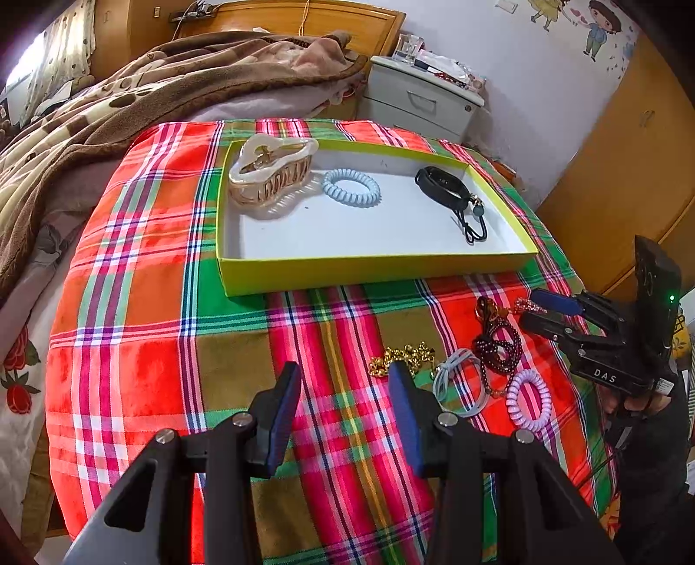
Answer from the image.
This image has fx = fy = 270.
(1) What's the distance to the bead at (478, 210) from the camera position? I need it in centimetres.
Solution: around 25.6 cm
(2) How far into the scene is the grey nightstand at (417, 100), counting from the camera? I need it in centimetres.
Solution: around 69.0 cm
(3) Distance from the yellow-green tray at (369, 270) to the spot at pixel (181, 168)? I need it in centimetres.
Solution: around 21.2 cm
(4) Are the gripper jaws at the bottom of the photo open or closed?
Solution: Open
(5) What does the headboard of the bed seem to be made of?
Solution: Wood
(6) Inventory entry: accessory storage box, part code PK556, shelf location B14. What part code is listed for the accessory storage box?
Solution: PK556
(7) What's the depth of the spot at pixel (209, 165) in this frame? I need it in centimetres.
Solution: around 21.8 cm
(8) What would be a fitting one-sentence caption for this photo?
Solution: A gripper reaches toward hair ties and jewellery beside a shallow box on a plaid cloth in a bedroom.
